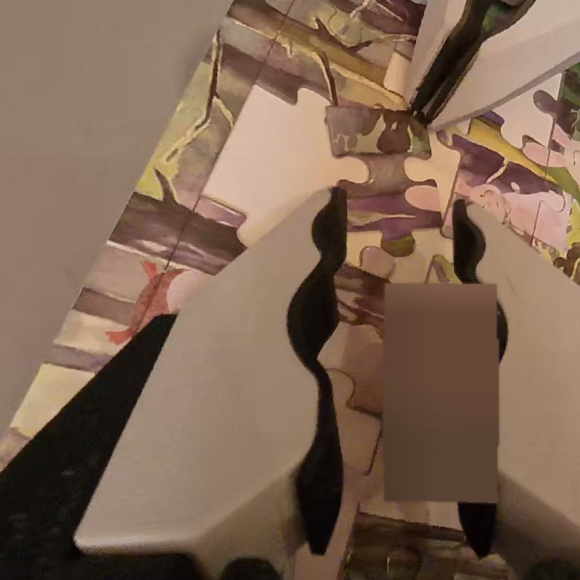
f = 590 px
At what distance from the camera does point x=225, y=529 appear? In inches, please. approximately 2.7 in
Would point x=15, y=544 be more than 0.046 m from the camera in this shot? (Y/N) Y
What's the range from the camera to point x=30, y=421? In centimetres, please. approximately 12.8 cm
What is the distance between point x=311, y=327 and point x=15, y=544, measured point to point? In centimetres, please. approximately 4.5 cm
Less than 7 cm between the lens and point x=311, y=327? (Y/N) N
